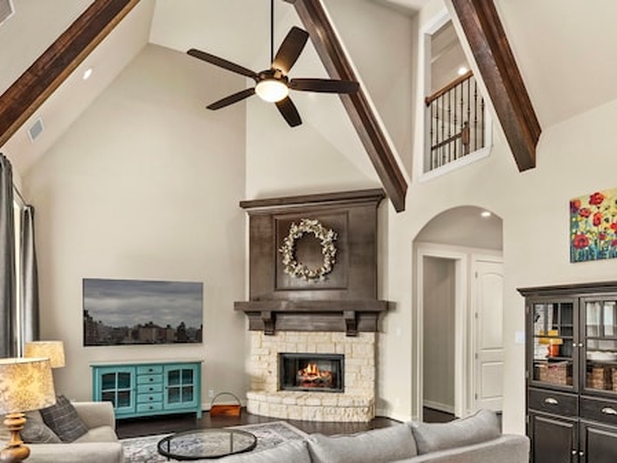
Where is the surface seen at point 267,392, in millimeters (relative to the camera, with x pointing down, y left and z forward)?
(2193, 557, 7420)

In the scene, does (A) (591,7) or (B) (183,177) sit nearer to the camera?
(A) (591,7)

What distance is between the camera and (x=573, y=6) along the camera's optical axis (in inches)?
160

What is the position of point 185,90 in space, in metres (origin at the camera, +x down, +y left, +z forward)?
(-2.03, 1.78, 7.79)

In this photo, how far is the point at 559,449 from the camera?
429 cm

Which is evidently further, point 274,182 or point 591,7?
point 274,182

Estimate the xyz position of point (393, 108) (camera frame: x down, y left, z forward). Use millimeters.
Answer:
(-1493, -1024, 6604)

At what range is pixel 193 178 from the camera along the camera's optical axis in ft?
25.4

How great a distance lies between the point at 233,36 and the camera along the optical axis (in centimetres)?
721

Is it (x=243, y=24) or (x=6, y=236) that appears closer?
(x=6, y=236)

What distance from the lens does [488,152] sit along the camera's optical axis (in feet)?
18.7

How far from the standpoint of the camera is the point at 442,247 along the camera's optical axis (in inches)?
291

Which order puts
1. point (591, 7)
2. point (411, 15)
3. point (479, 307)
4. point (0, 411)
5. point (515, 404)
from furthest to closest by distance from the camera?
point (479, 307)
point (411, 15)
point (515, 404)
point (591, 7)
point (0, 411)

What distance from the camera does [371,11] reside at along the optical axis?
6.34m

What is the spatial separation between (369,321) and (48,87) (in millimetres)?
4685

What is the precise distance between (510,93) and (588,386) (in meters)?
2.55

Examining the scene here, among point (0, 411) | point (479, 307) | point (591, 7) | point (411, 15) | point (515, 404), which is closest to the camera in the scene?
point (0, 411)

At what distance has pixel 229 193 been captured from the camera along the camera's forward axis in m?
8.01

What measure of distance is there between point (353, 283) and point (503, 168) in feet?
8.47

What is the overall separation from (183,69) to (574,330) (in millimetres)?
6070

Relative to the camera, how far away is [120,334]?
7.02 m

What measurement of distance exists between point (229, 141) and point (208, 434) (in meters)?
4.50

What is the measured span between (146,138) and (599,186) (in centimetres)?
556
